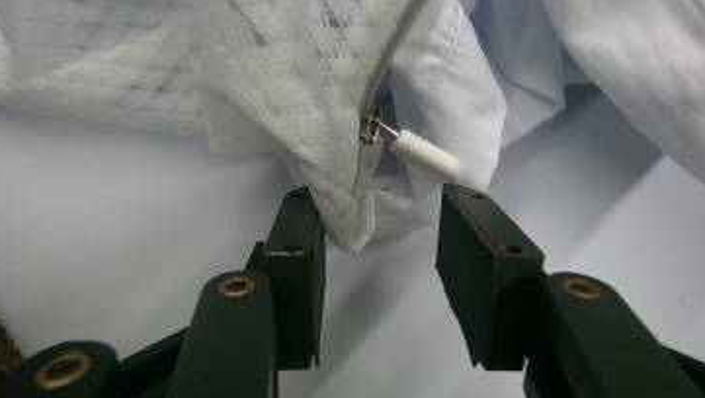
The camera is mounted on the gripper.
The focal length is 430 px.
The camera is separated from the surface at (x=524, y=246) by 68 mm.
From the viewpoint of this photo, the surface at (x=393, y=248) is 137 mm away.
In this image, the depth of the surface at (x=92, y=67) is roughly 120 mm.
Taking depth into account, the surface at (x=217, y=235) and the surface at (x=340, y=55) are 80 mm apart.
From where the picture was taken, the surface at (x=217, y=235) is about 134 mm away.
